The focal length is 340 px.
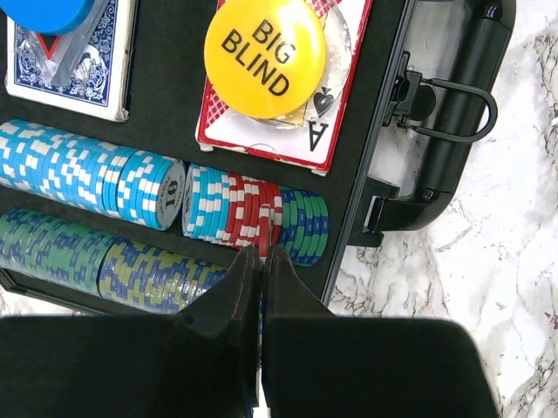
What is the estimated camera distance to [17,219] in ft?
0.632

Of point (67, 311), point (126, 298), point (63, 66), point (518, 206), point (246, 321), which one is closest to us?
point (246, 321)

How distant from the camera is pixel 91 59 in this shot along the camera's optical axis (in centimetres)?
16.4

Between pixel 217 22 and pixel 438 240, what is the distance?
7.04 inches

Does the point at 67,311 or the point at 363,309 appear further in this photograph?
the point at 67,311

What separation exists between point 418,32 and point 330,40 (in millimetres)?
83

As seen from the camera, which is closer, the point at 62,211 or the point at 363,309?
the point at 62,211

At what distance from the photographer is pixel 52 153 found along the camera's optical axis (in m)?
0.171

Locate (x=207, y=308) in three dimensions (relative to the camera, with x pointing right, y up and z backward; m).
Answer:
(-0.018, -0.023, -0.081)

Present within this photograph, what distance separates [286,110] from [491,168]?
0.141 metres

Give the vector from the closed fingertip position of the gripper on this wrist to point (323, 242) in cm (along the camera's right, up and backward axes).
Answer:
(2.7, 0.5, -1.4)

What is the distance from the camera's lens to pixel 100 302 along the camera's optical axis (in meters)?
0.208

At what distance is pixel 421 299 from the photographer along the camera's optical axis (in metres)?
0.230

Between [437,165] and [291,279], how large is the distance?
12.7cm

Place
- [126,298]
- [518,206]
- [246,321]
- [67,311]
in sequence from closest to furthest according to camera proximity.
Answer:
[246,321] → [126,298] → [518,206] → [67,311]

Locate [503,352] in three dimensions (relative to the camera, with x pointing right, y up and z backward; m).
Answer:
(0.151, -0.095, -0.230)

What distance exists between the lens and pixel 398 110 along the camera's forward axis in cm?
15.6

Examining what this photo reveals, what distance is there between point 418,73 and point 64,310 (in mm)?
305

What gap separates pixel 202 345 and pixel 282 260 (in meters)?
0.081

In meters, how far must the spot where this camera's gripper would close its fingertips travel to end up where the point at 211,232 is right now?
0.037

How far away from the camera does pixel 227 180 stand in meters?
0.170

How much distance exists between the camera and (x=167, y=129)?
0.173 m

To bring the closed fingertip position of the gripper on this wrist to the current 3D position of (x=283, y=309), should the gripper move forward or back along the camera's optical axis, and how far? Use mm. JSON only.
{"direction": "back", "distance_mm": 68}

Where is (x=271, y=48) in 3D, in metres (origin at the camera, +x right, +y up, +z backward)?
(-0.004, 0.066, -0.135)

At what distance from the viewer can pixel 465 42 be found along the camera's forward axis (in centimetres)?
17.4

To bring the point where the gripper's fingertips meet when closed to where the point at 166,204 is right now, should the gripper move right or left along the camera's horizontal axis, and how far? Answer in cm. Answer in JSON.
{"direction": "left", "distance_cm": 5.1}

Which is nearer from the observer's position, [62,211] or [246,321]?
[246,321]
